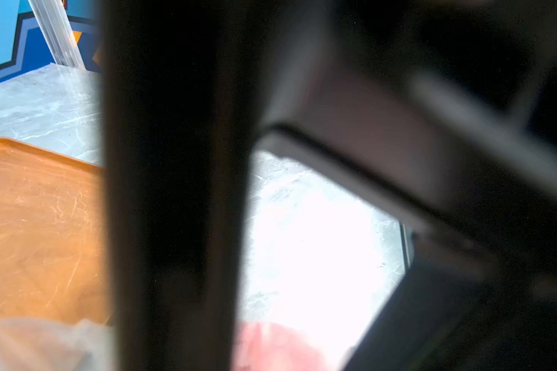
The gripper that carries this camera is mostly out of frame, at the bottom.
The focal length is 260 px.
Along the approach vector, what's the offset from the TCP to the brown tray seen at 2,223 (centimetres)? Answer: About 16.6 centimetres, forward only.
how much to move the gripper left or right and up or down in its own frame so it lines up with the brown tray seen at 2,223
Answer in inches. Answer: It's 10.0 inches left and 1.3 inches down in the gripper's frame.
